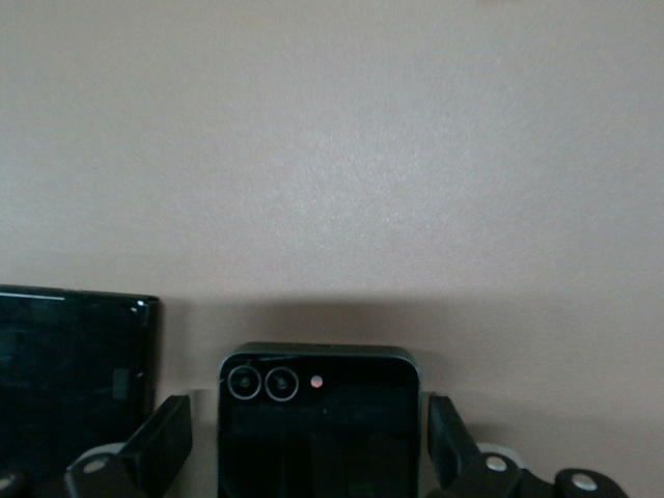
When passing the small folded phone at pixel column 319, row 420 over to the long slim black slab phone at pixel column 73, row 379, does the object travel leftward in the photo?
yes
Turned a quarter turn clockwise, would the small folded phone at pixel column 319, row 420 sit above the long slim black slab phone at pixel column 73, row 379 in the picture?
no
